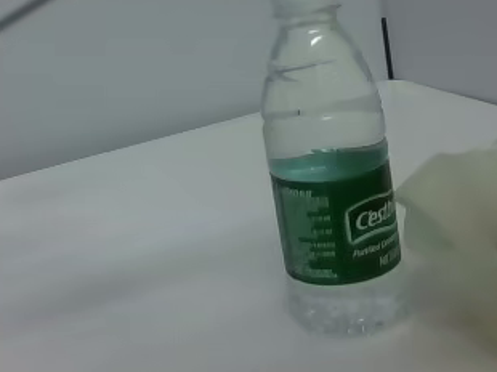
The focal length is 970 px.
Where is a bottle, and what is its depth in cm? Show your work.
Pixel: (324, 129)
Edges: (269, 161), (387, 144)
Span in pixels = sqrt((387 - 269)^2 + (161 - 144)^2) = 119 px
Real span ≈ 5.7 cm
Depth = focal length * real span / span in pixels = 970 * 5.7 / 119 = 46.5 cm
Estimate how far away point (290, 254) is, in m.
0.478
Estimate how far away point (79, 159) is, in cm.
89.7
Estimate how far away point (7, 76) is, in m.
0.865
